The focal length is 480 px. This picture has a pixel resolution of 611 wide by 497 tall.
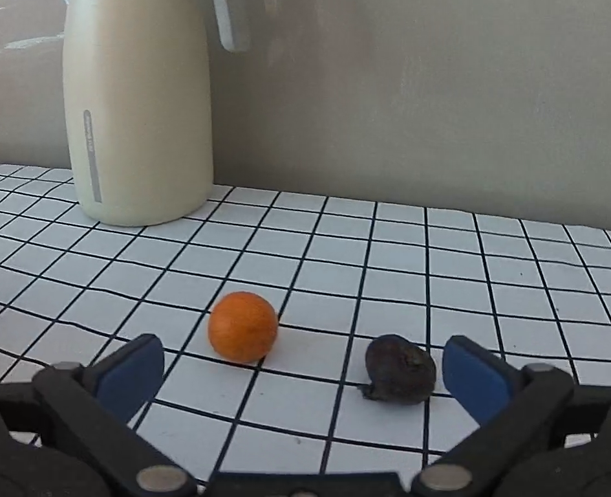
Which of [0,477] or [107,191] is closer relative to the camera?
[0,477]

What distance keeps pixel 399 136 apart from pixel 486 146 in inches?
3.39

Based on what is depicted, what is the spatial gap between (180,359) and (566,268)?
12.10 inches

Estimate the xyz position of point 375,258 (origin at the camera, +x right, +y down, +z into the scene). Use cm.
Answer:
(5.4, 0.8, 37.1)

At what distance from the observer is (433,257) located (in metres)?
0.37

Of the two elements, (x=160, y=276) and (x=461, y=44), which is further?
(x=461, y=44)

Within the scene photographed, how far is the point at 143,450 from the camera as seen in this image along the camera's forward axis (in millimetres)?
63

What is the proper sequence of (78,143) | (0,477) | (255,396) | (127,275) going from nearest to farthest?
(0,477), (255,396), (127,275), (78,143)

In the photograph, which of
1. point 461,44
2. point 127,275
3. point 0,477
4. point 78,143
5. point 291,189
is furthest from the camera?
point 291,189

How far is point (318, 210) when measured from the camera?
0.44m

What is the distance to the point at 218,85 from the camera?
46.5 centimetres

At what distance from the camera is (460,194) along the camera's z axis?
1.526 feet

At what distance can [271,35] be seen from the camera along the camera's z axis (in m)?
0.43

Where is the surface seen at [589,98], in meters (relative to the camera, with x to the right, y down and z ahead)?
(0.274, -0.142, 0.390)

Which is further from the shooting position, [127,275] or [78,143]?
[78,143]

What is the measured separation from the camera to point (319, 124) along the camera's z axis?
46.4 cm

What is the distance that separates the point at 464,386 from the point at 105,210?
0.35 m

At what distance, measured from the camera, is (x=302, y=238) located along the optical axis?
395mm

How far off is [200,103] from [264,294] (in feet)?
0.58

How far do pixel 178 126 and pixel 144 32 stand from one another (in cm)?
8.3

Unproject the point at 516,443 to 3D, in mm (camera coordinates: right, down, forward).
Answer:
(32, 30, 65)

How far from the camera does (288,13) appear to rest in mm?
418

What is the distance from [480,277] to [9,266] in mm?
372
